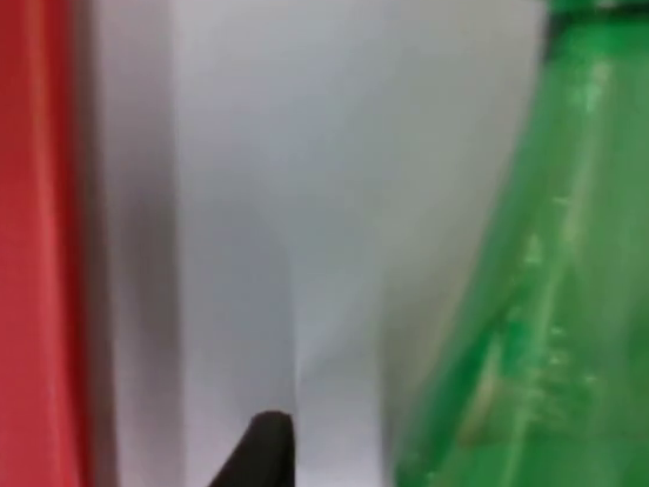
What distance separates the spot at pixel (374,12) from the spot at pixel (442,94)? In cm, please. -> 1.6 centimetres
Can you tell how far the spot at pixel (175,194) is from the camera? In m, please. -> 0.119 metres
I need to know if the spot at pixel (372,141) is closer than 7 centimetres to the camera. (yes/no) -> no
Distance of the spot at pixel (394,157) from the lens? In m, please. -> 0.114 metres
